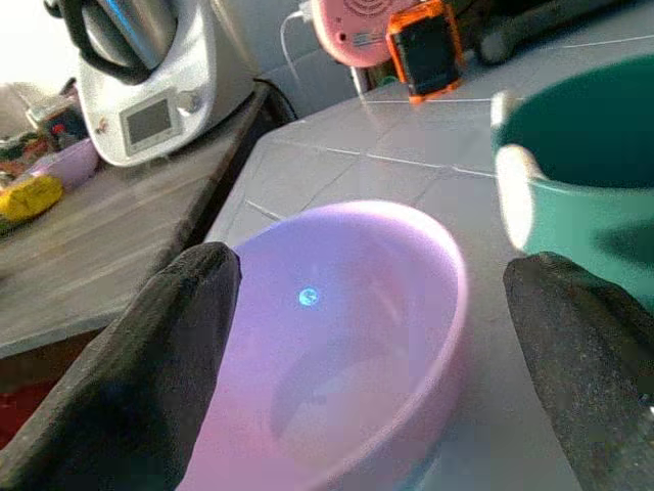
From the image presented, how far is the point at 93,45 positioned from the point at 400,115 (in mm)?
512

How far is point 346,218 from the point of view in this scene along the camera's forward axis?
20.2 centimetres

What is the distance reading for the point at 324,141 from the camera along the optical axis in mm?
490

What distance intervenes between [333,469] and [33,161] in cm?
105.7

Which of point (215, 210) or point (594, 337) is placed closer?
point (594, 337)

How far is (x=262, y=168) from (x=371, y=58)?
7.34 inches

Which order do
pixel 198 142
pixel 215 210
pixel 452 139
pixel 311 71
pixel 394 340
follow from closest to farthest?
pixel 394 340 < pixel 452 139 < pixel 215 210 < pixel 198 142 < pixel 311 71

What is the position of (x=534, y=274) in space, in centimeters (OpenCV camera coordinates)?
(4.4, 0.7, 8.7)

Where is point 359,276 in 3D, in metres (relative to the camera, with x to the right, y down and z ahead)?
(0.015, 0.018, 0.200)

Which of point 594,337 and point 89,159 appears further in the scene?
point 89,159

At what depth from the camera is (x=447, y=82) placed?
438 millimetres

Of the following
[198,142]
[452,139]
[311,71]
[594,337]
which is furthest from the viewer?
[311,71]

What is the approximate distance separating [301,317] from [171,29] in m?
0.652

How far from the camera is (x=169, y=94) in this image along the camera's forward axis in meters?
0.677

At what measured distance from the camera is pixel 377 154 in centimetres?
39.4

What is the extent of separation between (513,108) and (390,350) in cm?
11.1

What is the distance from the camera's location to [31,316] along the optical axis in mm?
437

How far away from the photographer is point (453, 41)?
0.421 m

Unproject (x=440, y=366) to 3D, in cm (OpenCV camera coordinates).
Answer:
(3.0, 3.3, 10.7)

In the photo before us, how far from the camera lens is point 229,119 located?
2.445ft

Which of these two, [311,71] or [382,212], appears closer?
[382,212]

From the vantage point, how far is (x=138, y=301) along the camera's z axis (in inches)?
2.81
